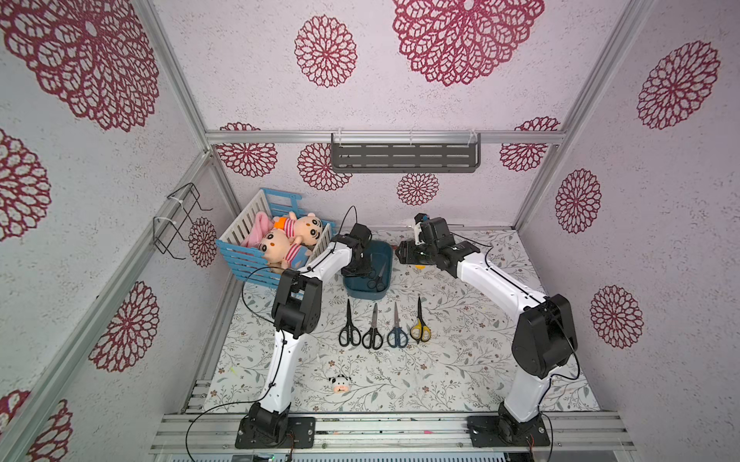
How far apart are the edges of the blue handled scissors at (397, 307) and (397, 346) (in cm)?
13.6
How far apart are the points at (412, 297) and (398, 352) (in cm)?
21.0
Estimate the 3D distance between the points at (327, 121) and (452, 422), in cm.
98.0
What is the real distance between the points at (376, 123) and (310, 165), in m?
0.290
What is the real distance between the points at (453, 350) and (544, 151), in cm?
78.3
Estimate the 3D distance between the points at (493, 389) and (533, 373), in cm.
36.9
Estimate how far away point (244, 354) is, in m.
0.899
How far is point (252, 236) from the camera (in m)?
1.039
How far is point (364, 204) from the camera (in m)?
1.203
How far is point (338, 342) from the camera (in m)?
0.913
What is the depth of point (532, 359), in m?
0.501
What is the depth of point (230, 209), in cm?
115.2
